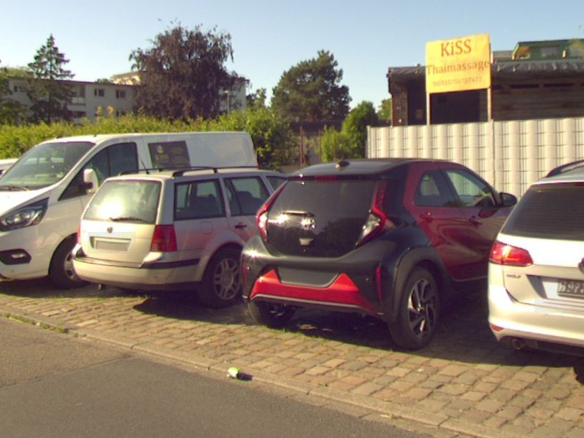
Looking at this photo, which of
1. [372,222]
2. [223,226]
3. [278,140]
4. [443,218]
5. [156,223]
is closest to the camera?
[372,222]

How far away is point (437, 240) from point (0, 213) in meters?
5.38

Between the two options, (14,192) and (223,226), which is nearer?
(223,226)

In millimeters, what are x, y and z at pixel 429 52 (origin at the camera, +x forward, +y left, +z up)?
(12675, -2467, 2896)

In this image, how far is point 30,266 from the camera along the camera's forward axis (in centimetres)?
866

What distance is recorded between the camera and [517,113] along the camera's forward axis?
13514 mm

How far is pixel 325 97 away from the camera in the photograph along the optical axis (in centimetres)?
7526

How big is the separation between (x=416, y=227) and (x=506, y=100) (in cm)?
859

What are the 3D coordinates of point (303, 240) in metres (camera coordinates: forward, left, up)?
(6.01, -0.10, -0.17)

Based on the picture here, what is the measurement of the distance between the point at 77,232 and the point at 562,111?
945 cm

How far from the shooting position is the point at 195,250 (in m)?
7.35

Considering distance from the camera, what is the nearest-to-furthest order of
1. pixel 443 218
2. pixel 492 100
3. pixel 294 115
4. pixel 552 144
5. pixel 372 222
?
pixel 372 222, pixel 443 218, pixel 552 144, pixel 492 100, pixel 294 115

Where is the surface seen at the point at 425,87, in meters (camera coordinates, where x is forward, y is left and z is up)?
(12.71, -2.39, 2.28)

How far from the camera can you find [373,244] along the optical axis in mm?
5740

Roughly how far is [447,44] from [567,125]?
2.50m

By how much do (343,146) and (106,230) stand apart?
2186 centimetres

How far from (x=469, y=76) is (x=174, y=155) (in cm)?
529

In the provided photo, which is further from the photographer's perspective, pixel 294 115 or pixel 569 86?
pixel 294 115

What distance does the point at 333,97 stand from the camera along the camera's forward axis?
2942 inches

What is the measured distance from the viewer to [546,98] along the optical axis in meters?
13.4

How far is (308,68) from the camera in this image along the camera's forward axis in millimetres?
75508

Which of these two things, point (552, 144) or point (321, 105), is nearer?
point (552, 144)

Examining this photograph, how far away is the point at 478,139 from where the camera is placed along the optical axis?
12.3 m
